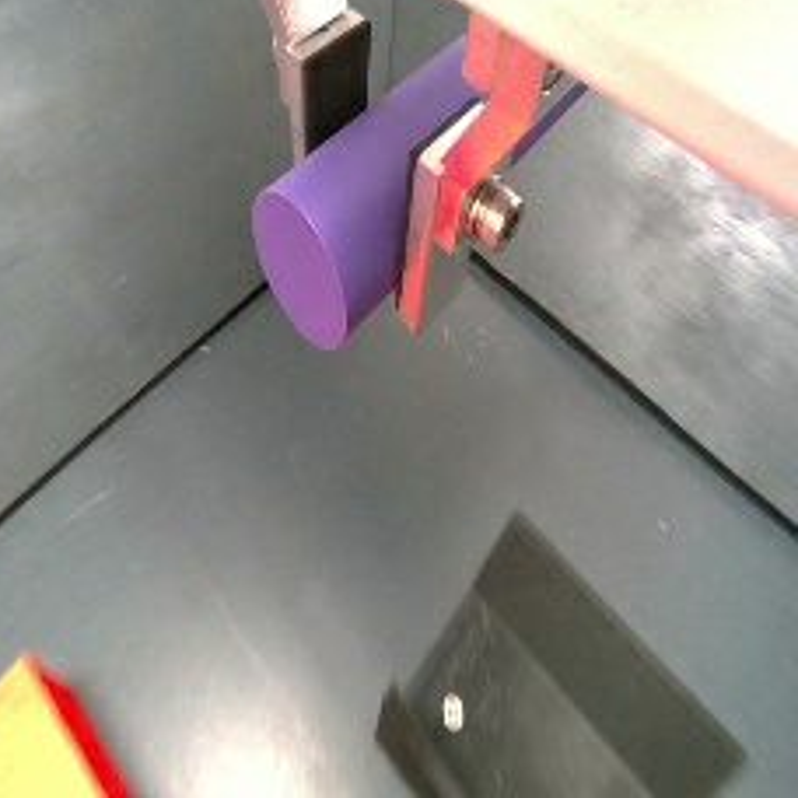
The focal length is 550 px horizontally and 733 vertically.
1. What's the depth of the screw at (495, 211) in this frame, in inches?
About 4.8 in from the camera.
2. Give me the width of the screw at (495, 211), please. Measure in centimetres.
Around 1.2 cm across.
